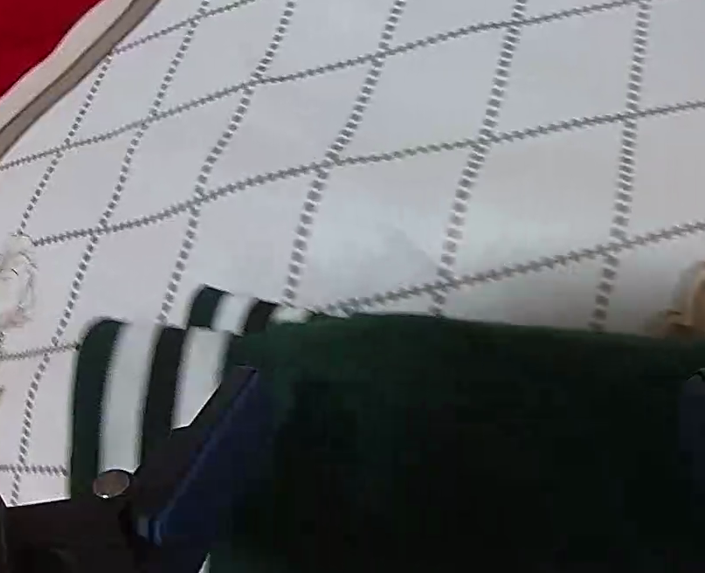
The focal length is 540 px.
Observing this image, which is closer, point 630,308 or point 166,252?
point 630,308

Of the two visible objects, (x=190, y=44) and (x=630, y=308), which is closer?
(x=630, y=308)

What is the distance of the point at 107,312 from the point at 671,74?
276 millimetres

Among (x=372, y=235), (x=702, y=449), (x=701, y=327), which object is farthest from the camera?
(x=372, y=235)

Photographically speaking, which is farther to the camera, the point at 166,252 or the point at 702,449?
the point at 166,252

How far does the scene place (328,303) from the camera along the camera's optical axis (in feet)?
0.684

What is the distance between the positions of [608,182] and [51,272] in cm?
26.9

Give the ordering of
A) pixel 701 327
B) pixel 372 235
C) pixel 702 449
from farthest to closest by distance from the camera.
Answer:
pixel 372 235 > pixel 701 327 > pixel 702 449

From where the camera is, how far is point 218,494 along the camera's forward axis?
0.097 m

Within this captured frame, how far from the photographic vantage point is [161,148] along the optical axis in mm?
245

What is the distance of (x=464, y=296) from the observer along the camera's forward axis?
19.3cm

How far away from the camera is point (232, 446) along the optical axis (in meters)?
0.104

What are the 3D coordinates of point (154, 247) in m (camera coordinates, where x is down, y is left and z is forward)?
(-0.015, 0.092, 0.234)

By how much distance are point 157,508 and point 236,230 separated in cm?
15.8

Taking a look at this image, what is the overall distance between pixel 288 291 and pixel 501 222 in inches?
3.47

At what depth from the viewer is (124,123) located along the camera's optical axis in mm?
257

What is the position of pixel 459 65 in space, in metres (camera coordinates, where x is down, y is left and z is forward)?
(-0.094, -0.044, 0.210)

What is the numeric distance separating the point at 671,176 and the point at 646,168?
11mm

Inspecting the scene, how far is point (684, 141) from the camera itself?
17.6 centimetres

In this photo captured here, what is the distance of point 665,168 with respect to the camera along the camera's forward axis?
17.7 centimetres

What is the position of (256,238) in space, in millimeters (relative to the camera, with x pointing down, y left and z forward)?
(-19, 41, 221)

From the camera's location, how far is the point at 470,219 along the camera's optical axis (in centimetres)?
19.7

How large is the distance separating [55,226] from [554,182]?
24.9cm
